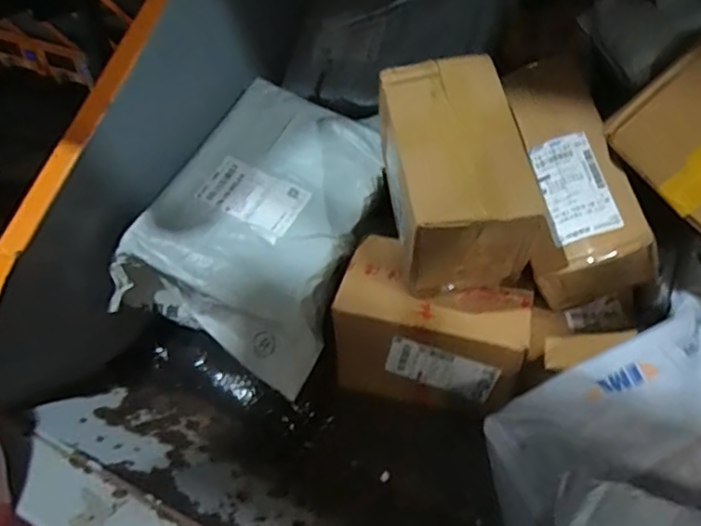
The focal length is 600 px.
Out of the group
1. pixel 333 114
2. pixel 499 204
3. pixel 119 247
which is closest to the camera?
pixel 499 204

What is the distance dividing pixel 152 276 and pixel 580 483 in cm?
52.6

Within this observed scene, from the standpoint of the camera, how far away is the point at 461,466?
0.707 m

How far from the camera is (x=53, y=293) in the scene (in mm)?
707

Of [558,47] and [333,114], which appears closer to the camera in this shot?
[558,47]

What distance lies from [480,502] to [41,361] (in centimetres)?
53.2

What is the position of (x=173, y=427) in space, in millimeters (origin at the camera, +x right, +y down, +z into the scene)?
(-202, 187, 715)

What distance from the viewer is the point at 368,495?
0.704 m

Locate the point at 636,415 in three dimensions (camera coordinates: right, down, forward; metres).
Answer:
(0.259, 0.138, 0.539)

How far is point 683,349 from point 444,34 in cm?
50.1

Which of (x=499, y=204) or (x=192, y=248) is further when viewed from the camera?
(x=192, y=248)

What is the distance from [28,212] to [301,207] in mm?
293

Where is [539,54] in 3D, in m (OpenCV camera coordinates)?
(0.241, -0.265, 0.727)

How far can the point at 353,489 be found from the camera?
2.323 feet

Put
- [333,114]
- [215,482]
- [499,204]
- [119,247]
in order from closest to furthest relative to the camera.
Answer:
[499,204]
[215,482]
[119,247]
[333,114]

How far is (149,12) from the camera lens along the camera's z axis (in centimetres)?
64.1

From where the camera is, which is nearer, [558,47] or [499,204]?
[499,204]

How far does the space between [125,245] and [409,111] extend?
1.199 feet

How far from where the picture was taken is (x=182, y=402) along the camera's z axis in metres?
0.770

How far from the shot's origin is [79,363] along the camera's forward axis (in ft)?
2.539

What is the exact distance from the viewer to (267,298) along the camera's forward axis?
68.8cm

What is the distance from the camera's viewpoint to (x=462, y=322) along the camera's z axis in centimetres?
66.1

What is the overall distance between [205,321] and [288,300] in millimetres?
107
